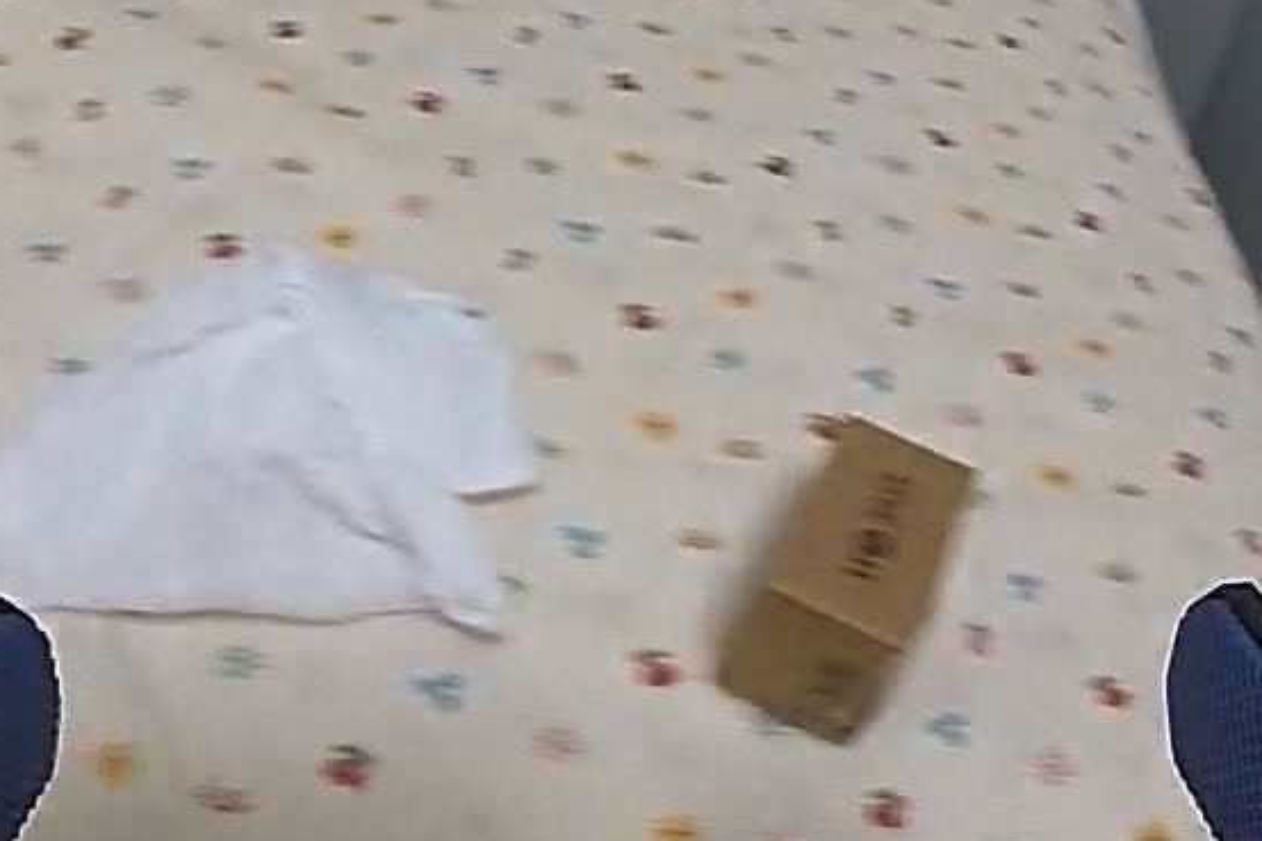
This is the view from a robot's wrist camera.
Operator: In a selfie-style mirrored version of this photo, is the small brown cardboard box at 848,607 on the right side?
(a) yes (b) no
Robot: (b)
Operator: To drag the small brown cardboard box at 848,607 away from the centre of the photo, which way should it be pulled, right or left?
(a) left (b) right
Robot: (b)
